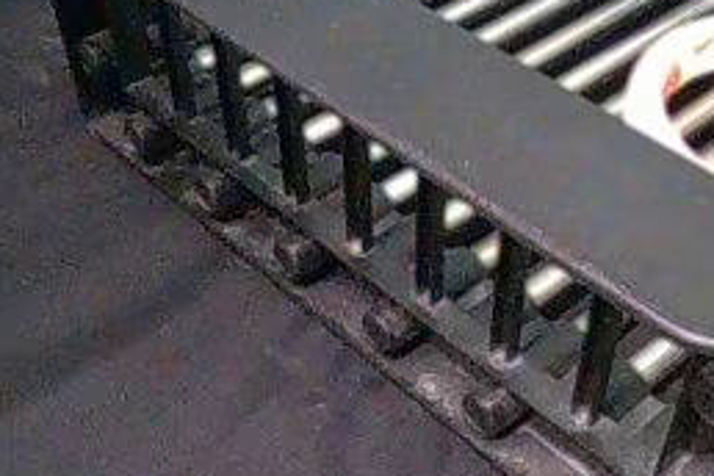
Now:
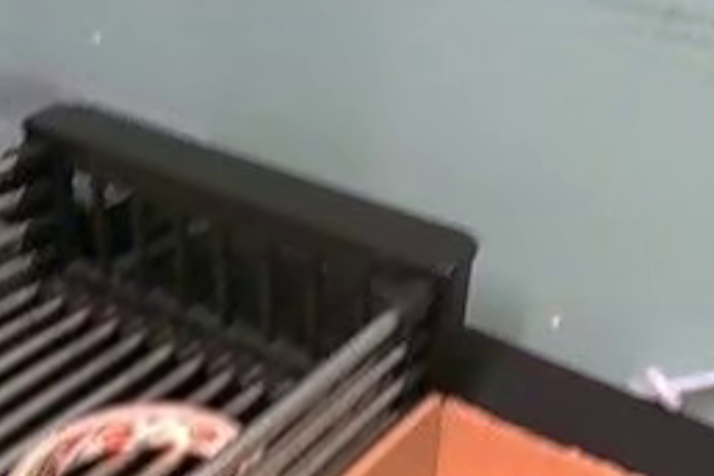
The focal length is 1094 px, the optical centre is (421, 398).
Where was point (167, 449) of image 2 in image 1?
out of view
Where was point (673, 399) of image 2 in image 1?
out of view
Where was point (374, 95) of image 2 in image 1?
out of view
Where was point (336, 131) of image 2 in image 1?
out of view
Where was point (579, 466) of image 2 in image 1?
out of view
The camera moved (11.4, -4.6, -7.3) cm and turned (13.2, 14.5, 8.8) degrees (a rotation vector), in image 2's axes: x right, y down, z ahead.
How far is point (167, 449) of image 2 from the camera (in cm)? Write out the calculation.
In image 1: out of view, so can't triangulate
Depth: about 41.6 cm
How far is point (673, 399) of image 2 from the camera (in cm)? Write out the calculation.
In image 1: out of view, so can't triangulate
Depth: about 47.3 cm
